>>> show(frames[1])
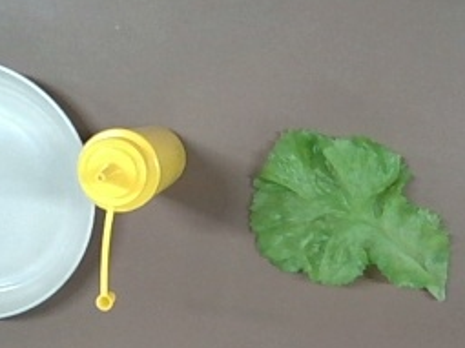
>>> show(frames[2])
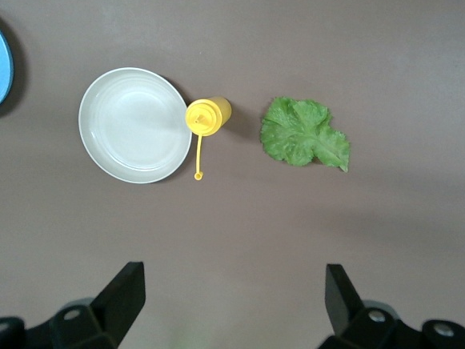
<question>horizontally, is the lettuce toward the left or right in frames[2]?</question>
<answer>Right.</answer>
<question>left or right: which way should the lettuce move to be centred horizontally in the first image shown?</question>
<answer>Left.</answer>
